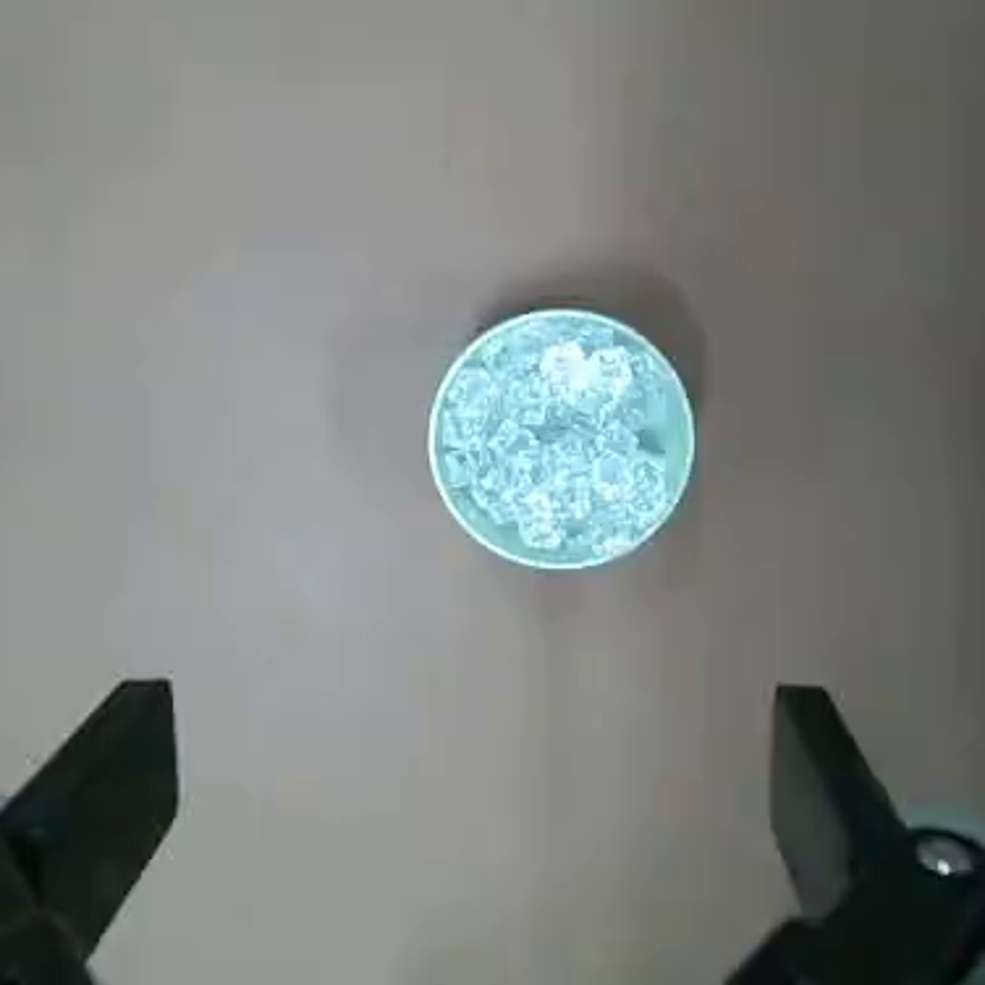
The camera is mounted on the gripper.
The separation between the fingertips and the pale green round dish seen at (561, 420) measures 37.5 cm.
